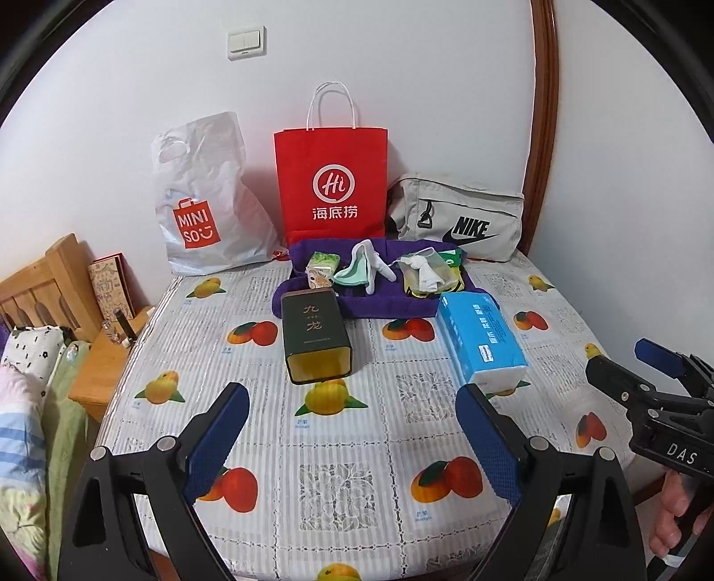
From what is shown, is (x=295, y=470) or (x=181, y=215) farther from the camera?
(x=181, y=215)

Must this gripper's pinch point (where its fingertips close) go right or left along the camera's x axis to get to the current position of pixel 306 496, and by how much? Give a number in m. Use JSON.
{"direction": "left", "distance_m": 0.047}

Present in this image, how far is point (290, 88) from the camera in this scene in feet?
1.514

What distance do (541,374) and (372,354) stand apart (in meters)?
0.274

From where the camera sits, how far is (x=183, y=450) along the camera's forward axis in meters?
0.064

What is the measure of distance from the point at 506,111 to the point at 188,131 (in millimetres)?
780

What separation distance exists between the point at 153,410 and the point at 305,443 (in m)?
0.224

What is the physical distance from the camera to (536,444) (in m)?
0.066

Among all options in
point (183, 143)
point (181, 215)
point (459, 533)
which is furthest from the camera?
point (181, 215)

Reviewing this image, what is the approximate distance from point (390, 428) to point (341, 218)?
439 millimetres

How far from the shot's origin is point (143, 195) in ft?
1.761

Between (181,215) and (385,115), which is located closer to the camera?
(181,215)

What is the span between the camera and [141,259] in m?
0.645

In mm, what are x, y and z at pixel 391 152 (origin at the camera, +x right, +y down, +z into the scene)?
(96, -392, 599)

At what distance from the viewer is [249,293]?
0.493 m

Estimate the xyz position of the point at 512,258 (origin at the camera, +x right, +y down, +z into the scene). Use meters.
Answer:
(0.431, -0.139, 0.639)

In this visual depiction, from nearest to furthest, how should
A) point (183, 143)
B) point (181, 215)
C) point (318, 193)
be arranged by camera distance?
1. point (183, 143)
2. point (181, 215)
3. point (318, 193)

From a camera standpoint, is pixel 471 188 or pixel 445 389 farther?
pixel 471 188

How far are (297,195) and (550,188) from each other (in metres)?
0.728

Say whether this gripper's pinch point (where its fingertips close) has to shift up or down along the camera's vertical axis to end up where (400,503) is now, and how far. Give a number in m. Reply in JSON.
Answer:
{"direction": "down", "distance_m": 0.164}

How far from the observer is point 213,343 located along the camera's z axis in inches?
15.58

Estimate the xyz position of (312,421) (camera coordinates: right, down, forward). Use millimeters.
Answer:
(-47, 131, 304)

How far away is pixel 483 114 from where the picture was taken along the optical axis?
539mm

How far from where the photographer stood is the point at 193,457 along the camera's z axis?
0.063 meters

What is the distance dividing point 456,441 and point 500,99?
818 mm

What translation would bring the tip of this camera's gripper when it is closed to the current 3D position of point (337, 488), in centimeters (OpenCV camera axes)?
(-1.5, 15.1, 11.2)

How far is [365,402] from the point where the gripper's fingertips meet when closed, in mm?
214
